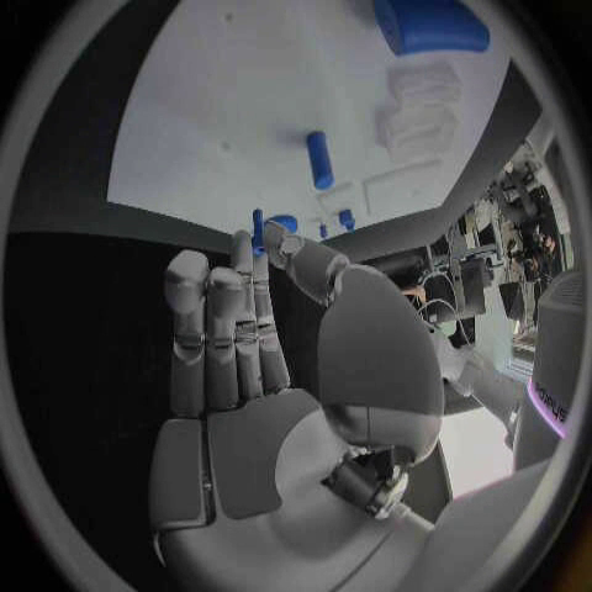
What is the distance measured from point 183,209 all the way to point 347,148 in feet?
0.659

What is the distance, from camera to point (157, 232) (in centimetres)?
20.7

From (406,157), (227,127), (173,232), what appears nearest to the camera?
(227,127)

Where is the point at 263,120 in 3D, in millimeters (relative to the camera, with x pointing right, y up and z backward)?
(-21, 105, -97)

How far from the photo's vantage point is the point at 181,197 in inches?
6.17

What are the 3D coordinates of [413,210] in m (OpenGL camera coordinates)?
(0.249, 0.139, -0.268)

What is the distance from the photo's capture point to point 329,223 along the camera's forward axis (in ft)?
0.995

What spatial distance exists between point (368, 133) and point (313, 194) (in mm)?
100

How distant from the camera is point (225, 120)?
0.088m

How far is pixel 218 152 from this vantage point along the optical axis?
0.115 metres

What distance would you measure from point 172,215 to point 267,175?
0.137m

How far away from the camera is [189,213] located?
19.0 centimetres

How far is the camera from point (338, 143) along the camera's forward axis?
12.9cm

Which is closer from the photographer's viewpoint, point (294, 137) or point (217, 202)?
point (294, 137)

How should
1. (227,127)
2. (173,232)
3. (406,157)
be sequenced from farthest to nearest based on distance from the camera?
(173,232)
(406,157)
(227,127)

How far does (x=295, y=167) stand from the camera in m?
0.154

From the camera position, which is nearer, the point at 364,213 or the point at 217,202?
the point at 217,202

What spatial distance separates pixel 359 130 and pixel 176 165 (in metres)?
0.167

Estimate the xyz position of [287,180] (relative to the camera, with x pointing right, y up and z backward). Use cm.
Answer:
(-0.4, 10.6, -17.4)

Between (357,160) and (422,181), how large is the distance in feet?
0.394

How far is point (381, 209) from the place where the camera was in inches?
10.14

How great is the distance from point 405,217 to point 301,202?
0.261 meters

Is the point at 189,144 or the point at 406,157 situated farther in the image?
the point at 406,157
